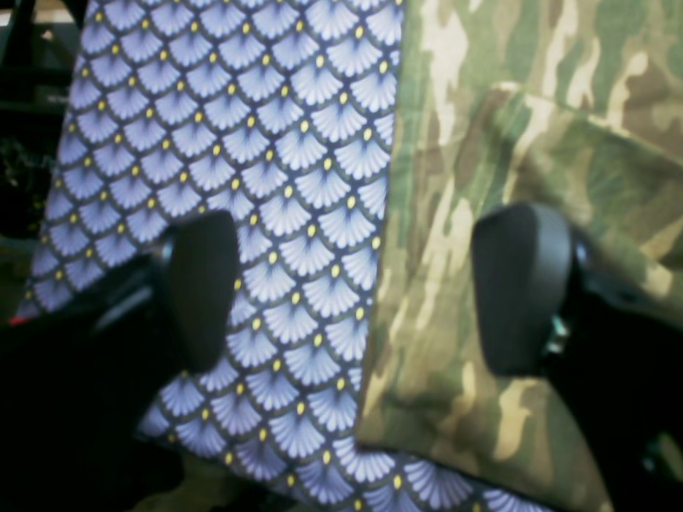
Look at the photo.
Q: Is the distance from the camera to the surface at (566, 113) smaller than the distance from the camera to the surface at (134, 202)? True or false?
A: True.
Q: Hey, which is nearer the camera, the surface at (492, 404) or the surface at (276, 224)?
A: The surface at (492, 404).
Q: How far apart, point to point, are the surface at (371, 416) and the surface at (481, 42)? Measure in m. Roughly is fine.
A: 0.20 m.
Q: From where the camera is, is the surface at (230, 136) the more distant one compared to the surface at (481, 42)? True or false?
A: True.
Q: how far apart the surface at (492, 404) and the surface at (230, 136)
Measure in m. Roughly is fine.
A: 0.22 m.
